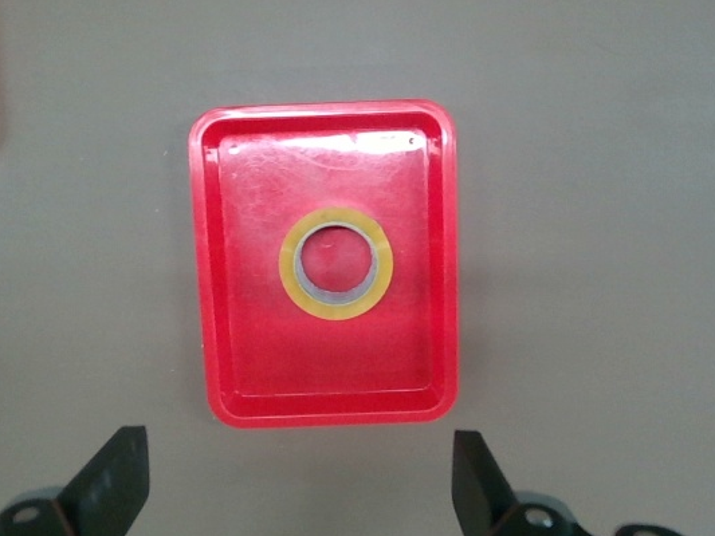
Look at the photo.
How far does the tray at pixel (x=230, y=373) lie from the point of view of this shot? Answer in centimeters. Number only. 56.1
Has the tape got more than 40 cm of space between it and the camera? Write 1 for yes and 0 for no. 1
